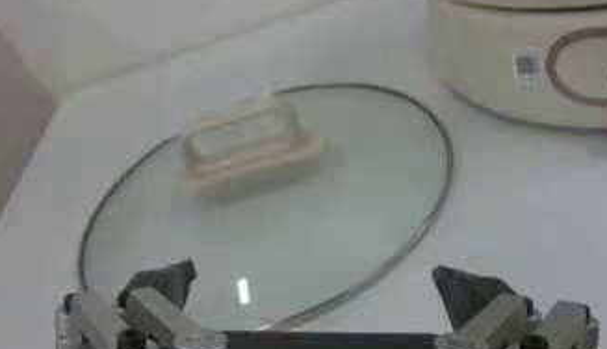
Q: From where the camera sits, does the spot at (30,251) lie nearer than the spot at (520,64)?
A: No
B: Yes
A: A
Q: I'd like the distance from the camera to the cover at (327,199).
A: 42.5cm
B: 9.4cm
C: 20.0cm
A: A
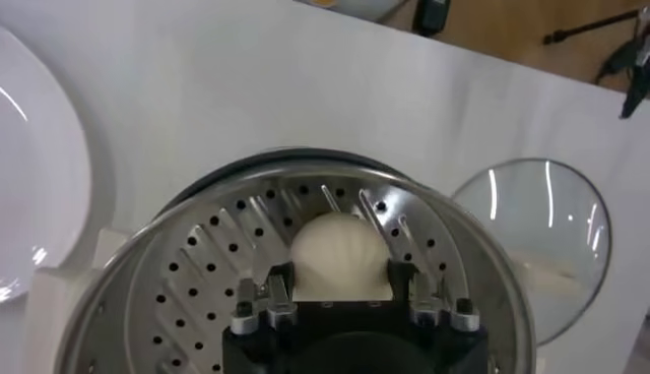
Q: From where the camera sits, does the spot at (529,49) lie nearer than the shiny round steel steamer at (213,266)?
A: No
B: Yes
A: A
Q: I'd like the distance from the camera to the small cream-white round bun at (338,256).
A: 40.0cm
B: 22.6cm
A: B
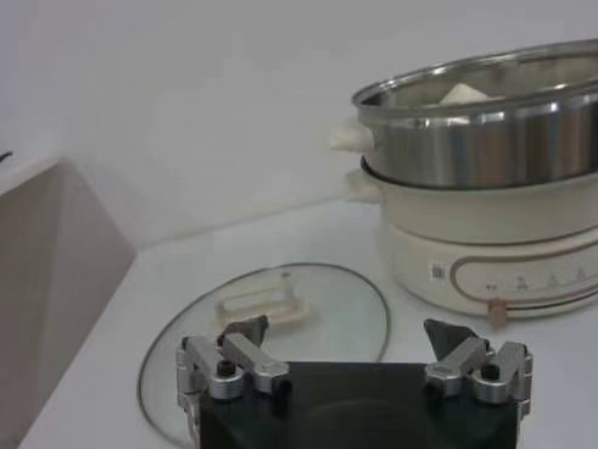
Q: From where the camera sits, does the cover at (307,317) lie nearer than the steamer at (513,136)?
A: Yes
B: No
A: B
Q: I'd like the distance from the camera to the spot at (94,295).
A: 83.2cm
B: 177.2cm
A: A
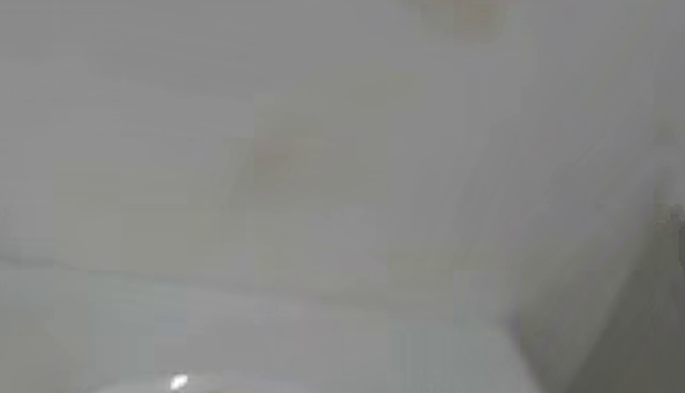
Q: From where the camera sits, does the spot at (667,119) lie nearer than the spot at (48,373)?
A: Yes
B: No
A: B
Q: I'd like the distance from the camera to the spot at (67,196).
A: 65.9cm
B: 44.4cm
C: 97.7cm
D: 145.0cm
A: A
